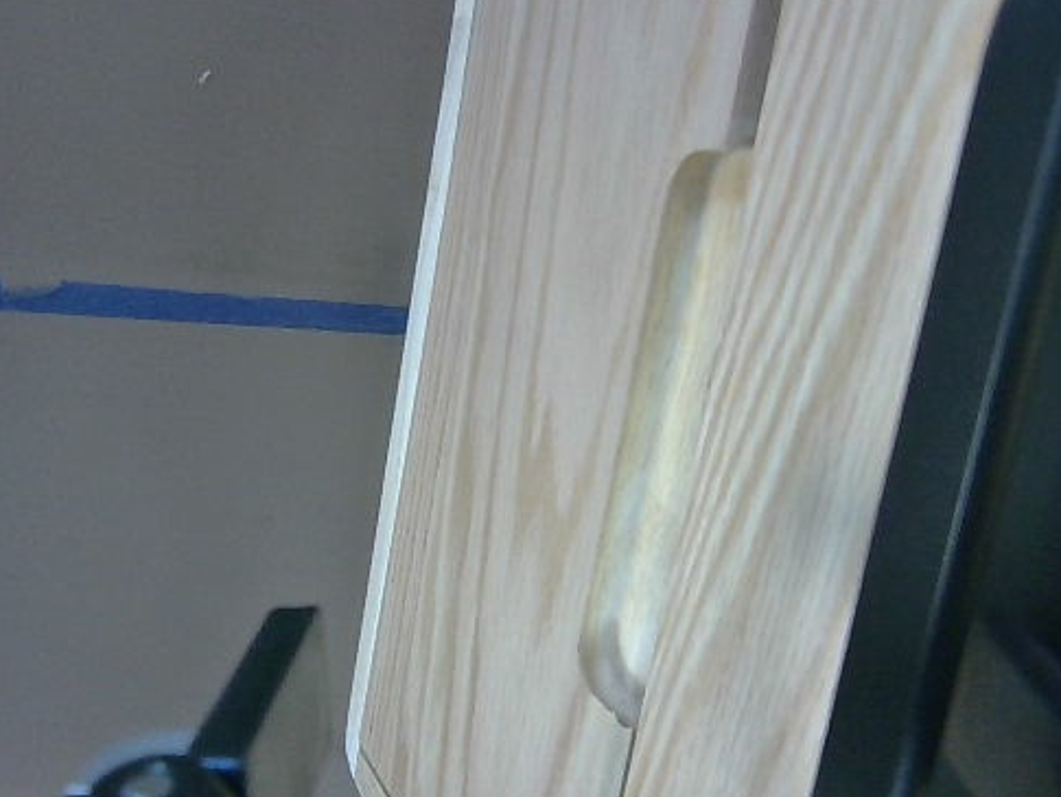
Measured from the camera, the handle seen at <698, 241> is 21 cm away.
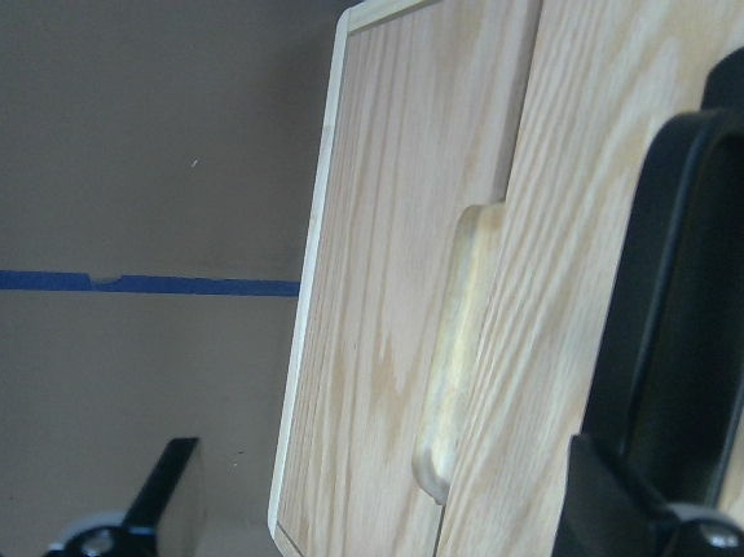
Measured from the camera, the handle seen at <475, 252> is 24 cm away.
